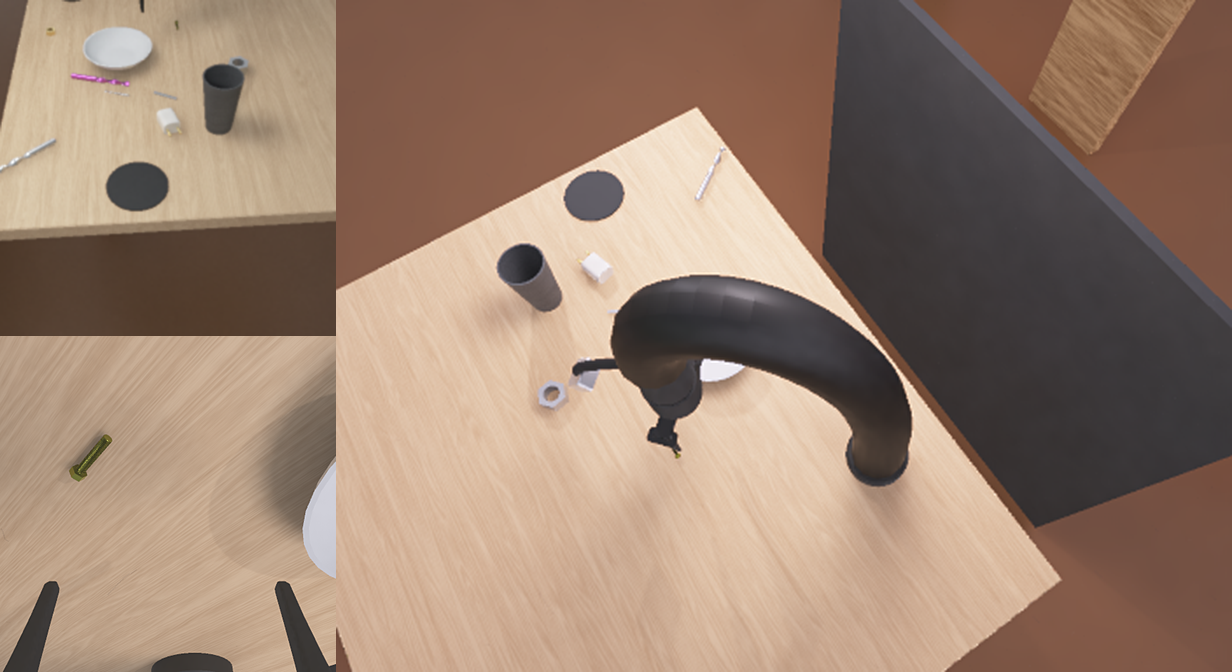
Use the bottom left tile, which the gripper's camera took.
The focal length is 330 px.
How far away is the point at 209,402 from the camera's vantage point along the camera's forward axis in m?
0.151

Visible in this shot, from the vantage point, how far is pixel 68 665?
356mm

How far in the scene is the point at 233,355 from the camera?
137mm

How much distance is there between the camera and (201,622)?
11.56 inches

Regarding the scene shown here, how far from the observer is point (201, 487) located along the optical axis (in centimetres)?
18.6

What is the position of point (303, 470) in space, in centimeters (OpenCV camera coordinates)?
(7.3, -1.8, 17.9)

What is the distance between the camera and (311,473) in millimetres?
180

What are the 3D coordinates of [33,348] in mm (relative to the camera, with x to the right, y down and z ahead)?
(-54, -63, 134)

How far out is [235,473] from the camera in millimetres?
180

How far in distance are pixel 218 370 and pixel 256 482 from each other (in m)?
0.068

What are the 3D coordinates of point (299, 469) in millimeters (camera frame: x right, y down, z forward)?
(70, -18, 178)

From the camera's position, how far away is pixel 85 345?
0.437ft

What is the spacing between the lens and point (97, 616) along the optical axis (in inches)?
11.17

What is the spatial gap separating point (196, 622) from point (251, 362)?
0.226 metres

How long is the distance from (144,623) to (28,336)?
0.239 m
